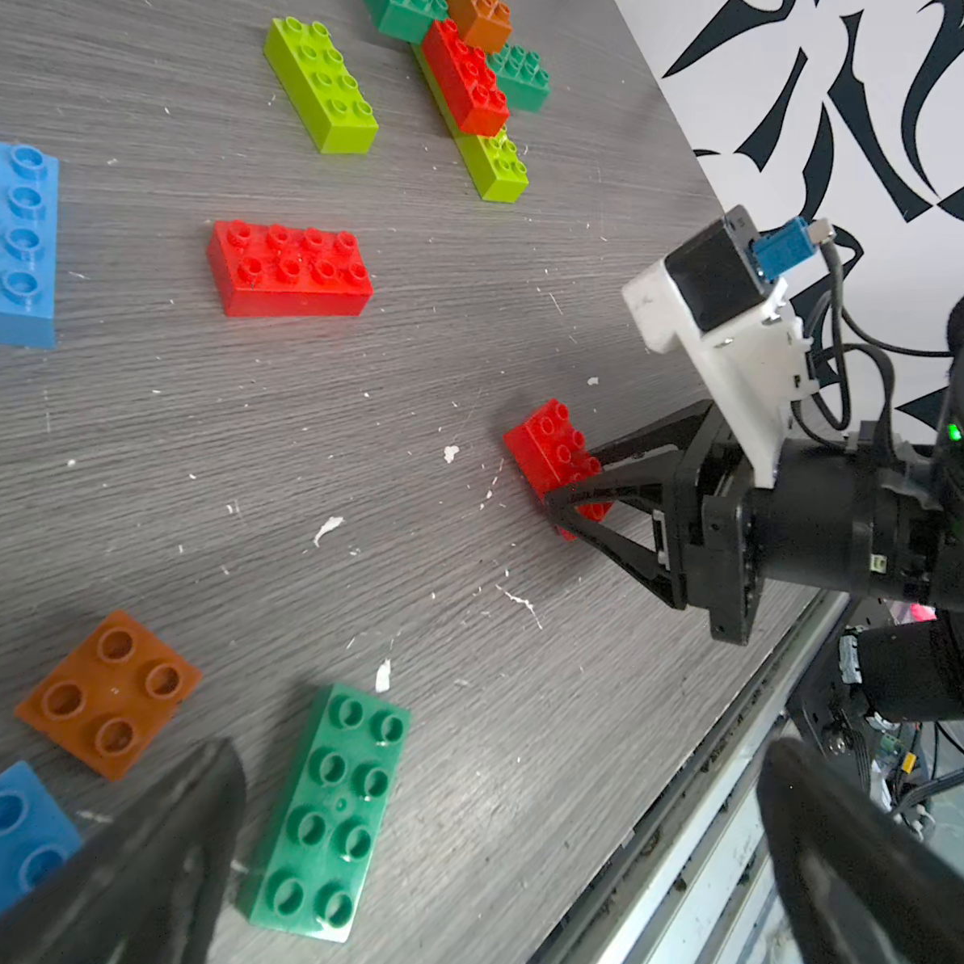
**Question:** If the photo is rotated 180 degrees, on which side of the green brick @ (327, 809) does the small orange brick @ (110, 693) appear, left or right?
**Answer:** right

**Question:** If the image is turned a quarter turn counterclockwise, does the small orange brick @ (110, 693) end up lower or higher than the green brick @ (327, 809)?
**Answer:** lower

